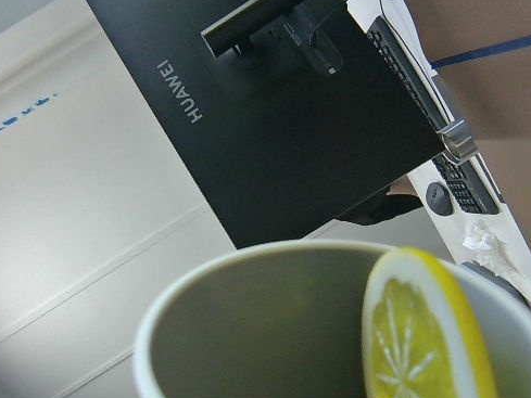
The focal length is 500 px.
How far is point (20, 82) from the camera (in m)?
2.10
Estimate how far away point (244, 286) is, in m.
0.14
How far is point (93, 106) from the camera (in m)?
2.55
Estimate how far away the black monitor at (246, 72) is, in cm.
72.0
